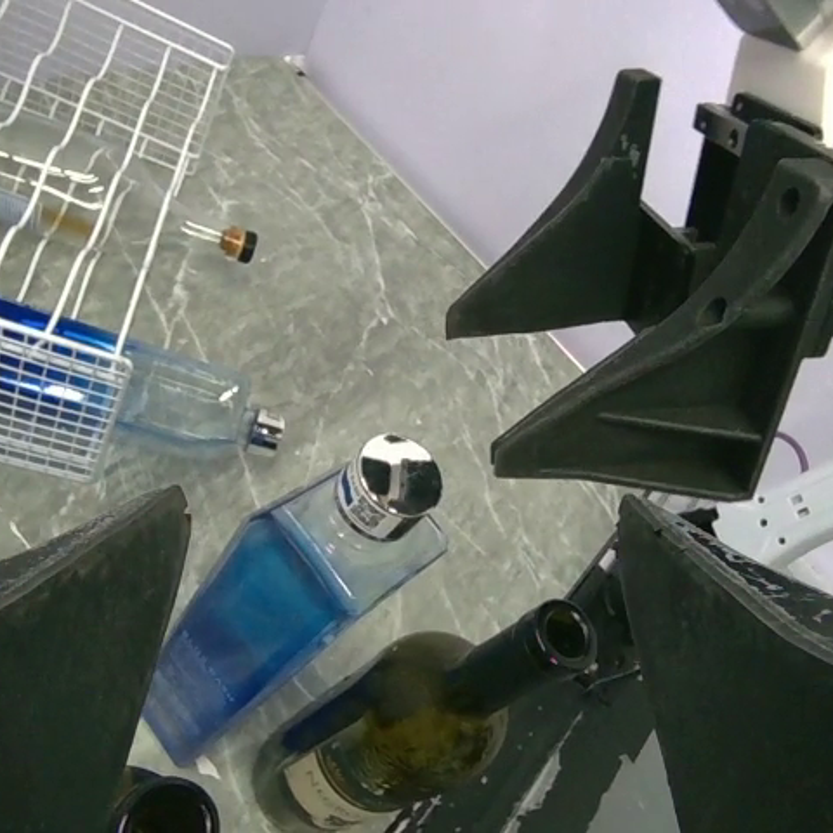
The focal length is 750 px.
gripper too close to the wine bottle @ (393, 738). which way should it move sideways, left or right?
A) left
B) right
B) right
Which side of the jaws is the blue bottle @ (321, 554) on in the picture, left or right?
A) right
B) left
B) left
The wine bottle @ (393, 738) is the goal: which vertical direction on screen gets the blue bottle @ (321, 554) there?
A) up
B) down
B) down
With respect to the image's vertical axis, is the round silver cap @ (393, 476) displaced down or up from the wine bottle @ (393, 738)?
A) up
B) down
A) up
